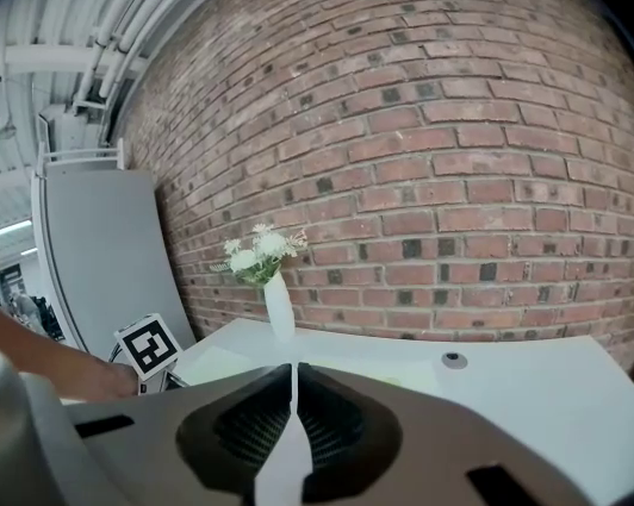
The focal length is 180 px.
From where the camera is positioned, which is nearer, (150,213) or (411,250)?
(411,250)

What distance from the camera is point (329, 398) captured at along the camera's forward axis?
6.6 cm

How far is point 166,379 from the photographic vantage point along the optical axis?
0.445ft

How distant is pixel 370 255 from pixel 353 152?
0.24 metres

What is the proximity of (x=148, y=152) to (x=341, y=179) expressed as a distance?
1137mm

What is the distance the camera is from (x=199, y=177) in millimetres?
590

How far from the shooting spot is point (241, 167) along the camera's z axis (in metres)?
0.51

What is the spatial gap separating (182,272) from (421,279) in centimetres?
99.2

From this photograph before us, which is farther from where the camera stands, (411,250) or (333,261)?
(333,261)

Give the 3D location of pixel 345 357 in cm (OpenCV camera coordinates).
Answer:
(7.0, 24.4, 38.1)

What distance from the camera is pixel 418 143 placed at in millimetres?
338

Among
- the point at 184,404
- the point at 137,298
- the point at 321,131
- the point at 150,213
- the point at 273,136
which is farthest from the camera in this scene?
the point at 150,213

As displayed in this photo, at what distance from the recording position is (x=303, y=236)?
0.48 metres

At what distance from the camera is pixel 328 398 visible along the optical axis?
2.64 inches

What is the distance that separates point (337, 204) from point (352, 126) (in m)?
0.19

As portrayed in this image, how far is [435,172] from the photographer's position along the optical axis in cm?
33.8

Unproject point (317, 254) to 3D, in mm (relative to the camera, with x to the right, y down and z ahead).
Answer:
(2, 3, 475)

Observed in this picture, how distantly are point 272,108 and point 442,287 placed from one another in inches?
24.98

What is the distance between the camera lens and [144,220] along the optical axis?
0.59m

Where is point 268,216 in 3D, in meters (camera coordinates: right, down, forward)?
(-0.139, -0.109, 0.510)

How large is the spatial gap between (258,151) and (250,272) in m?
0.35

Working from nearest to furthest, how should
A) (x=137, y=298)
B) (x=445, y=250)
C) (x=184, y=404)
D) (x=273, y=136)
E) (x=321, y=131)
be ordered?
(x=184, y=404)
(x=445, y=250)
(x=321, y=131)
(x=273, y=136)
(x=137, y=298)

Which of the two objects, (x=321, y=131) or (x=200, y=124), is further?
(x=200, y=124)
